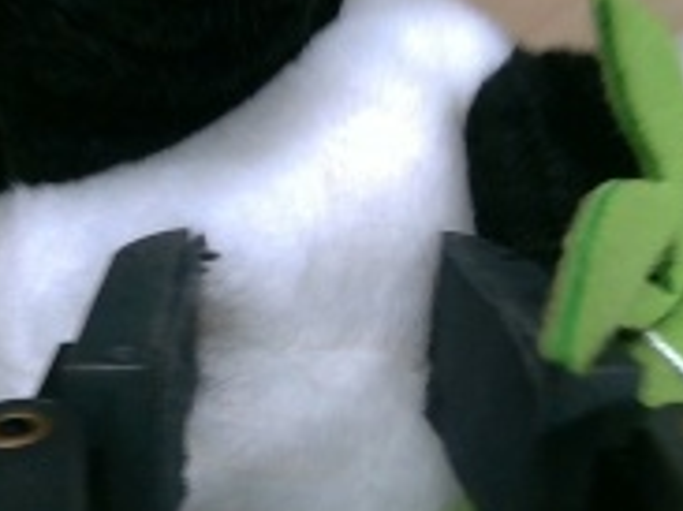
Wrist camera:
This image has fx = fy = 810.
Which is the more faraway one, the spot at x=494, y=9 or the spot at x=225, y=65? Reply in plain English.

Measured from the camera, the farther of the spot at x=494, y=9 and the spot at x=225, y=65 is the spot at x=494, y=9.

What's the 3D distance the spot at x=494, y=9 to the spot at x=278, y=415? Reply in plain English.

The vector from the spot at x=494, y=9 to the spot at x=278, y=415 has a length of 19.8 cm.

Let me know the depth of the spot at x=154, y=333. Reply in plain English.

The distance from the camera to the spot at x=154, y=333 is 7.4 cm.

